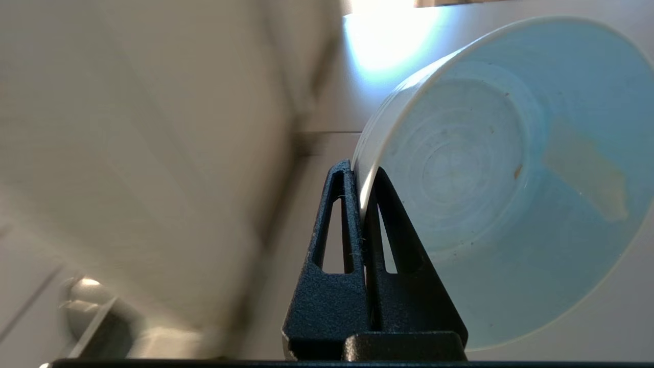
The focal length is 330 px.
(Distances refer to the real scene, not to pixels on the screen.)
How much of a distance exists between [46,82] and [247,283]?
199 mm

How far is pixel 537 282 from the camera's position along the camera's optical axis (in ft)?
0.558

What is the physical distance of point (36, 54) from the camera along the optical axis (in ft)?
0.500

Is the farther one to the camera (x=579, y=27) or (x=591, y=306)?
(x=591, y=306)

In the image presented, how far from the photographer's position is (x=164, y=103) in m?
0.231

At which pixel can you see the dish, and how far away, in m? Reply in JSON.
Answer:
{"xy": [511, 179], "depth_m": 0.181}

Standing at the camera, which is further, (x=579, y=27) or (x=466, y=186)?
(x=466, y=186)

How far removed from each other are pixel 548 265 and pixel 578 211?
1.24 inches

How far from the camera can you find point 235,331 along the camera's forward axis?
0.261 meters

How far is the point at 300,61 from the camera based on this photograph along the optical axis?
0.476 metres

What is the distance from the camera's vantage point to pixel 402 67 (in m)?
0.517

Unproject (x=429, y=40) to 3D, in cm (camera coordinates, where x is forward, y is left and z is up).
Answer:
(56.7, -17.8, 25.7)

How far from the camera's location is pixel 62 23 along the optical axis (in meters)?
0.163

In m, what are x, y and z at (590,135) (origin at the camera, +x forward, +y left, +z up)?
(0.154, -0.124, 0.026)

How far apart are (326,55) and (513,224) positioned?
0.489 m

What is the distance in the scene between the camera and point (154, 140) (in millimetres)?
223

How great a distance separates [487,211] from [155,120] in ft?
0.706

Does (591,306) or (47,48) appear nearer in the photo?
(47,48)
